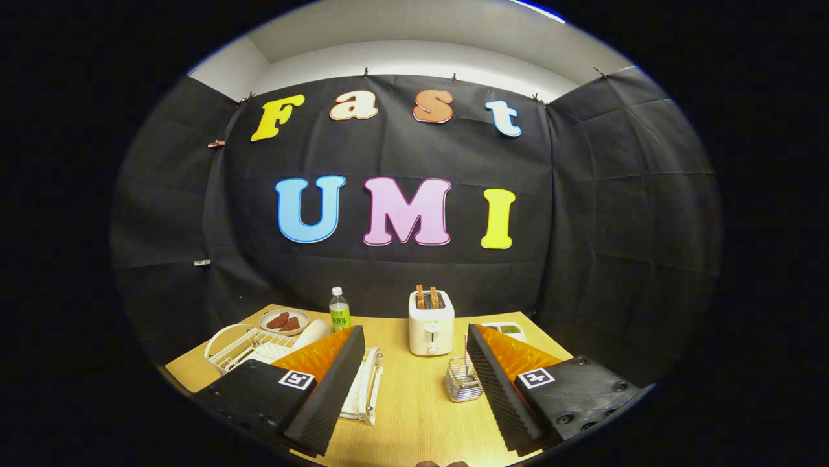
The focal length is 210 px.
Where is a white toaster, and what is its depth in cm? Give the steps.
Location: (430, 323)
Opposite edges: (408, 323), (453, 323)
Size in the image = 453 − 408 = 45 px
Actual size ≈ 11.4 cm
Depth = focal length × actual size / size in the image = 210 × 11.4 / 45 = 53.2 cm
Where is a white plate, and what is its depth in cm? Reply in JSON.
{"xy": [269, 316], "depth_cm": 60.7}
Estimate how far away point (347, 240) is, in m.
0.823
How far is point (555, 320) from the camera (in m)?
0.840
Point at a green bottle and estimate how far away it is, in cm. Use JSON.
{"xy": [338, 307], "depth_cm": 56.2}
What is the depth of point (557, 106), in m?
0.727
